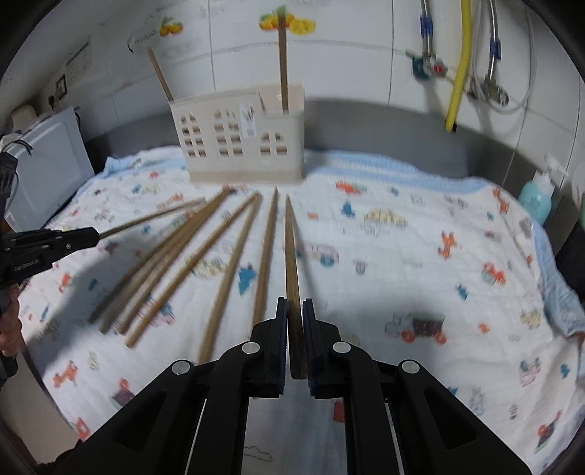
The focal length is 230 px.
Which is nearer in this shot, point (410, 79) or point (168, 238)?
point (168, 238)

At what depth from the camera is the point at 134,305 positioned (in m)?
0.18

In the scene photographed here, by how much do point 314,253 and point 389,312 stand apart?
0.303ft

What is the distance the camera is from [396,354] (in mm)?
144

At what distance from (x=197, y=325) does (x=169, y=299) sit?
43 mm

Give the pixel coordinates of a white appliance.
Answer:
(48, 168)

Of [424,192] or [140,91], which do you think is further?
[140,91]

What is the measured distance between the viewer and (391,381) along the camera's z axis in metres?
0.06

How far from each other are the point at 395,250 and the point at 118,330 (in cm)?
29.1

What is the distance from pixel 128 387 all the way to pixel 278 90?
1.267 ft

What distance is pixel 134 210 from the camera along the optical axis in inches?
11.61

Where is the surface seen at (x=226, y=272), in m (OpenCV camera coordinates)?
(-0.061, 0.022, 0.204)

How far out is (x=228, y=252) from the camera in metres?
0.22

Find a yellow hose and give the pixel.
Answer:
(464, 61)

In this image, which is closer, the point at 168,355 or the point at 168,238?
the point at 168,355

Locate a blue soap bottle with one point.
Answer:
[535, 199]

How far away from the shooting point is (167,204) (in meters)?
0.30

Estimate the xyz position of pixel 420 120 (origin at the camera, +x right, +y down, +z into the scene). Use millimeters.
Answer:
(227, -225, 302)

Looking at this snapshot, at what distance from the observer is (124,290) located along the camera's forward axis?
190 millimetres

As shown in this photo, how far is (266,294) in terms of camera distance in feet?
0.62
